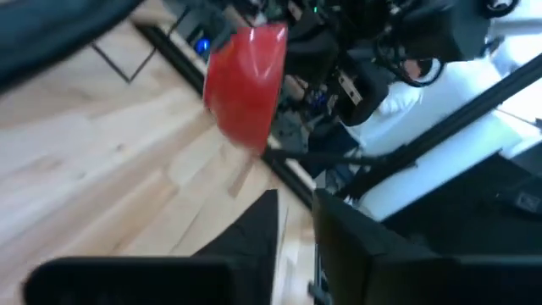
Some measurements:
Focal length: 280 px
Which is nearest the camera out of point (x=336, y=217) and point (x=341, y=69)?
point (x=336, y=217)
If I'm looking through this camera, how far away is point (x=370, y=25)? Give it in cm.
27.7 cm
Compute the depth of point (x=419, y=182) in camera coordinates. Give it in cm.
329.5 cm
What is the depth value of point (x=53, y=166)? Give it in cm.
29.8 cm
